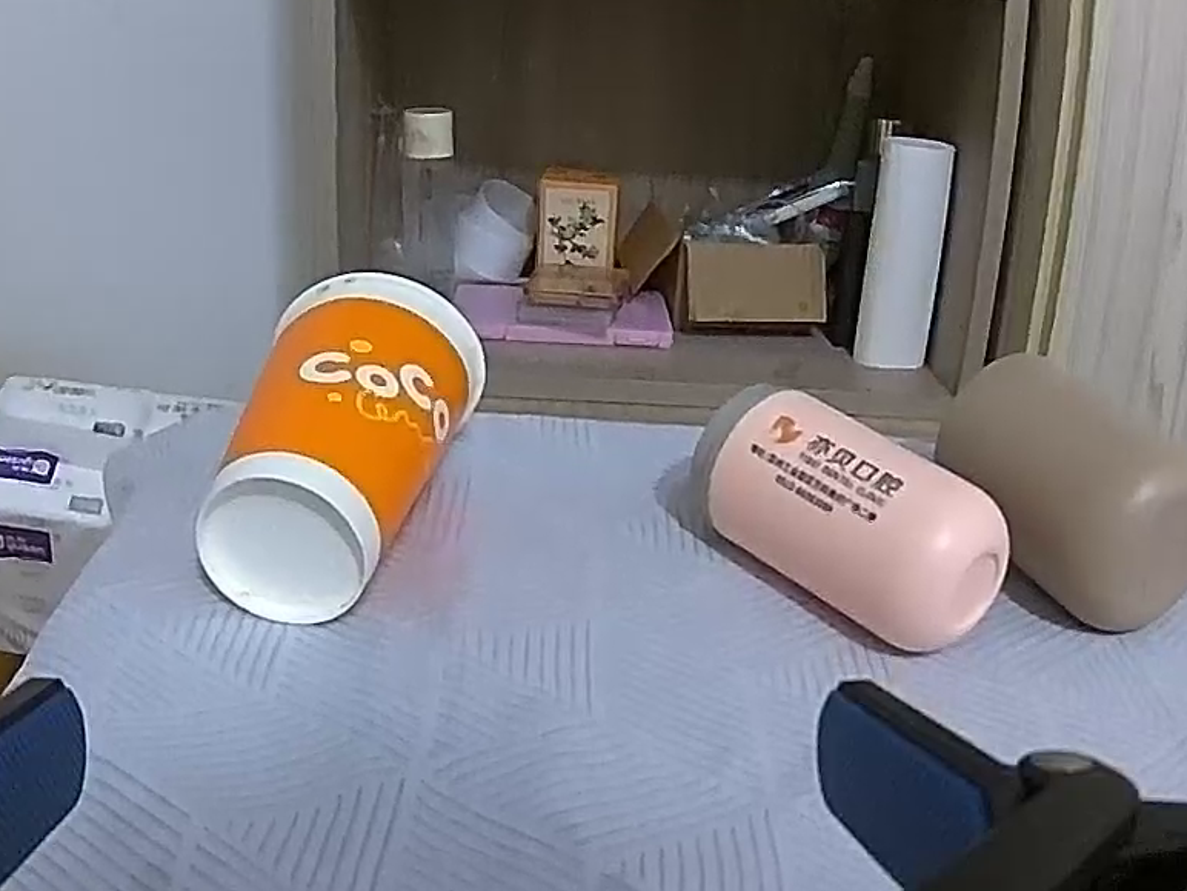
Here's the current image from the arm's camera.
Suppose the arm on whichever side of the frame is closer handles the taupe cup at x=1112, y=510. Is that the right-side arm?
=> yes
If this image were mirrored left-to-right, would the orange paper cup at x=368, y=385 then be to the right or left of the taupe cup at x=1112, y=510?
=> right
